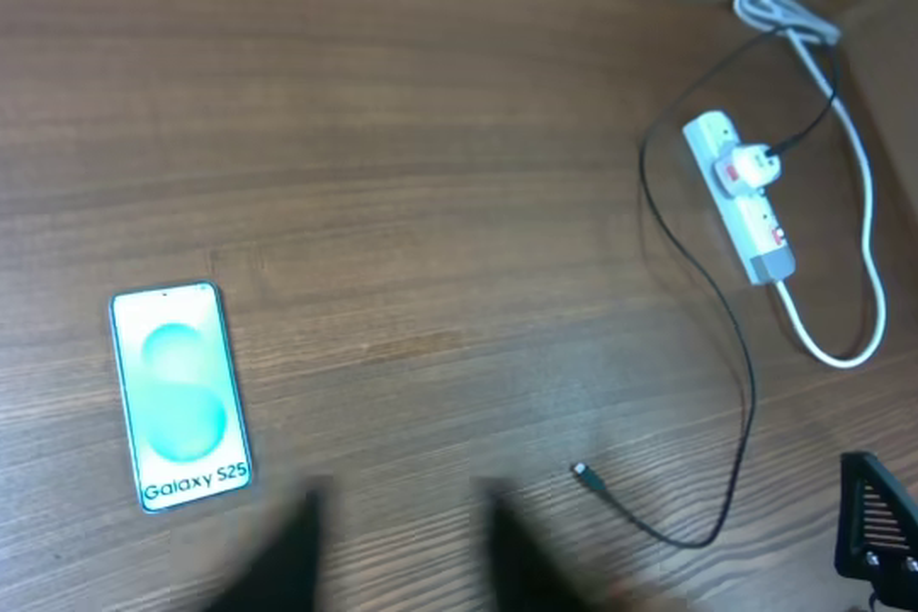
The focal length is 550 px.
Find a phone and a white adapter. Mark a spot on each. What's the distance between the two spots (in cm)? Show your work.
Phone: at (170, 345), depth ≈ 37.3 cm
White adapter: at (738, 167), depth ≈ 57.6 cm
Gap in the image plane ≈ 53.5 cm
Depth gap = 57.6 - 37.3 = 20.3 cm
Distance = sqrt(gap in the image plane^2 + depth gap^2) = sqrt(53.5^2 + 20.3^2) = 57.2 cm
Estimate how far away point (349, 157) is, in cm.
46.7
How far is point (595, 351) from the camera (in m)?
0.506
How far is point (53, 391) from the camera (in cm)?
34.7
